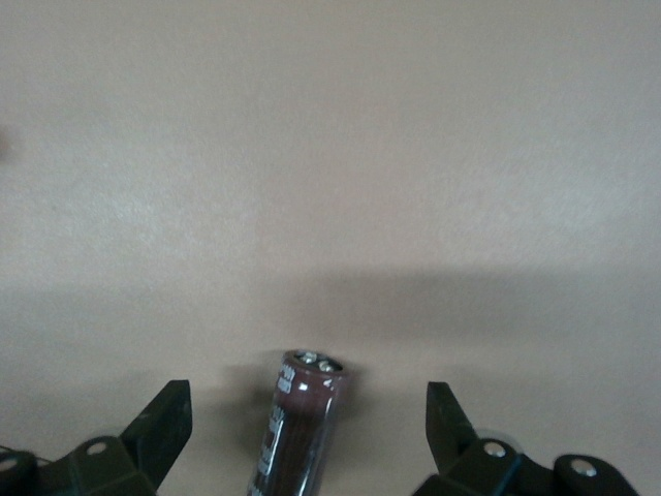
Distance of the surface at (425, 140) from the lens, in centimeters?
18.5

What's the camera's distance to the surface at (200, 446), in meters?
0.181

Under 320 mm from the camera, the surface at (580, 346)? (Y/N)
Y.

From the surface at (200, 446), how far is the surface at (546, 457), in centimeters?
16.1

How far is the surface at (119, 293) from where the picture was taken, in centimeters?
17.9

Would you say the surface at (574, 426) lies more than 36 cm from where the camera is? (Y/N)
N.

